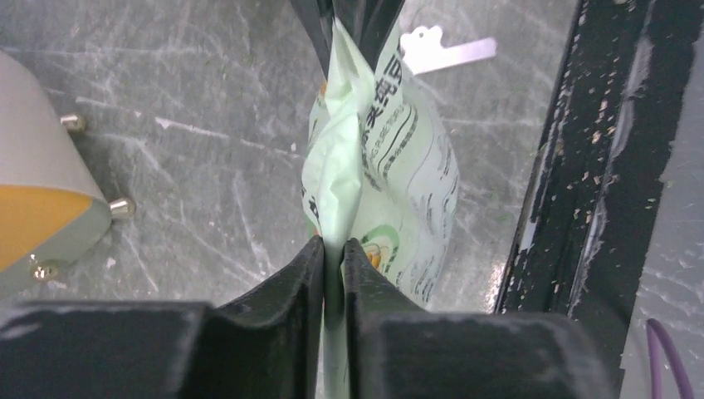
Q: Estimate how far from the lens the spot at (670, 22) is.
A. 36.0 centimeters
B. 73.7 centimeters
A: A
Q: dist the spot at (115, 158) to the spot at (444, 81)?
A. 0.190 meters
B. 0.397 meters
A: B
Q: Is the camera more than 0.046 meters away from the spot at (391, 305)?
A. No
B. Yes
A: B
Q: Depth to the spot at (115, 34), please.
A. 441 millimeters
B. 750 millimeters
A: A
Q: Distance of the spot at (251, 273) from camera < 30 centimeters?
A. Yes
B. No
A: B
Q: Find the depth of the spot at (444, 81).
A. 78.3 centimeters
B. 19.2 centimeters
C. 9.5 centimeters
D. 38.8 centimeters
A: D
